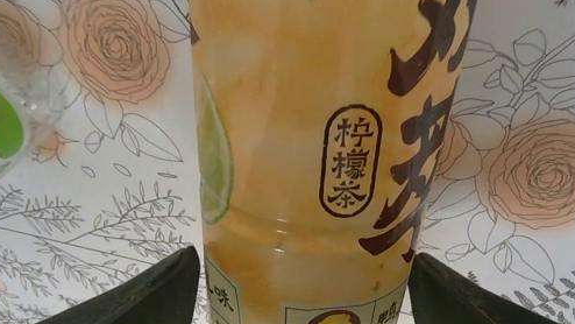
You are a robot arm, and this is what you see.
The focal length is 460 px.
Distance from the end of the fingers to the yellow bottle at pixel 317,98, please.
approx. 7.6 cm

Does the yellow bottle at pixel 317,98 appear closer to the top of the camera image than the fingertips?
yes

